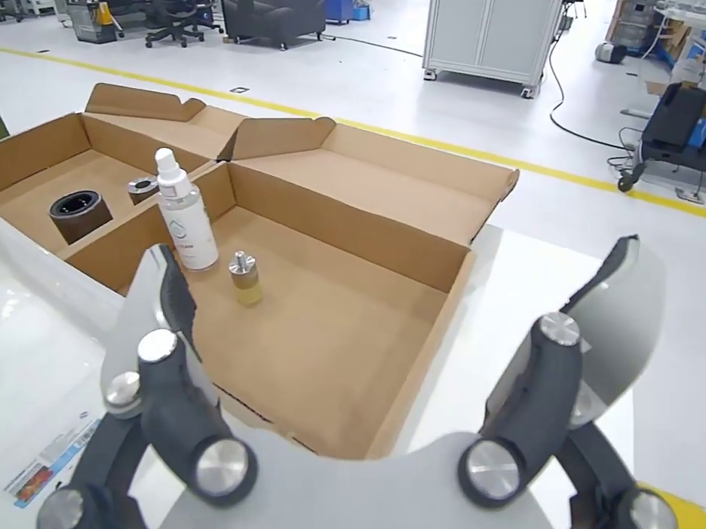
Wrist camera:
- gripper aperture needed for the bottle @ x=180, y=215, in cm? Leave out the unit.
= 4.0
